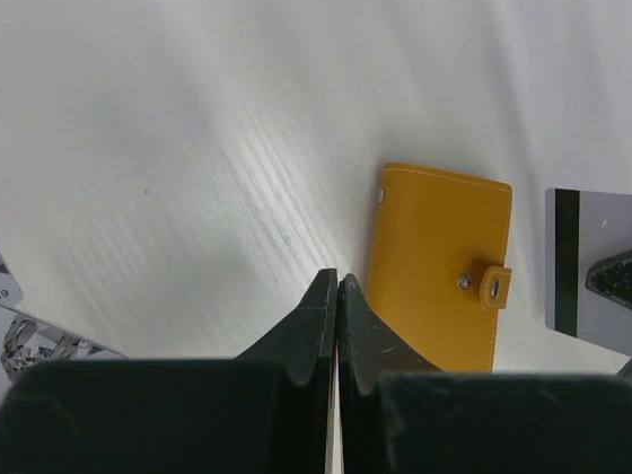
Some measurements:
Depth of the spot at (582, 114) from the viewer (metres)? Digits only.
0.266
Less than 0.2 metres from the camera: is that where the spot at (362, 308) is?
yes
